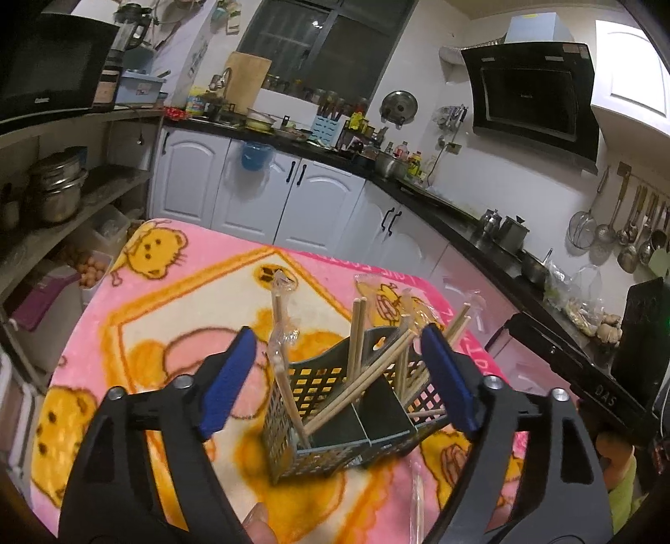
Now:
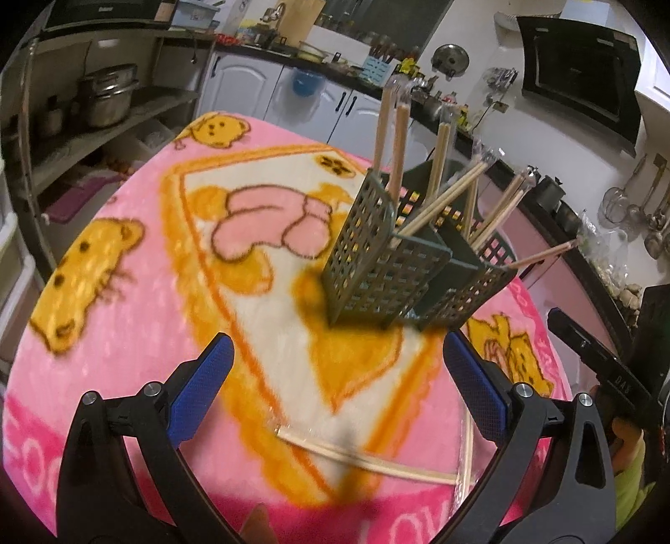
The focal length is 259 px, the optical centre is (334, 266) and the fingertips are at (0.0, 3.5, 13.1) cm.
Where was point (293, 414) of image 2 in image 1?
out of view
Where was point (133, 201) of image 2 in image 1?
[81, 367]
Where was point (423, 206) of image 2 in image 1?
[343, 387]
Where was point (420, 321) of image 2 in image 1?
[363, 463]
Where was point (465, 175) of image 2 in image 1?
[390, 347]
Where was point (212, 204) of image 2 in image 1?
[150, 367]
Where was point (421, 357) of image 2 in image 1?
[366, 494]
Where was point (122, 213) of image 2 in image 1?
[74, 381]
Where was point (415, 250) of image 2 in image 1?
[327, 452]
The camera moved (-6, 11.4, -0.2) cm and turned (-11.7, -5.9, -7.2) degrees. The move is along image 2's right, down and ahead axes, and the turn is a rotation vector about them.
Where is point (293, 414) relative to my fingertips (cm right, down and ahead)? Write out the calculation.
Match in image 1: out of view, so can't triangulate
Depth ≈ 16.0 cm
Right of the camera ≈ -2.9 cm
Down from the camera ≈ 10.4 cm
Offset = (right, down, depth) - fingertips = (-2.9, 10.4, 16.0) - (0.0, 3.5, 13.1) = (-2.9, 6.9, 2.9) cm
Between the fingers? no
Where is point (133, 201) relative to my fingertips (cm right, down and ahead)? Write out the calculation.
Match in image 1: (81, 367)
Lens distortion: too large to triangulate
Depth ≈ 22.3 cm
Right of the camera ≈ -23.0 cm
Down from the camera ≈ -7.4 cm
Offset = (right, down, depth) - fingertips = (-23.0, -7.4, 22.3) - (0.0, 3.5, 13.1) = (-23.0, -10.9, 9.2) cm
Between the fingers? no
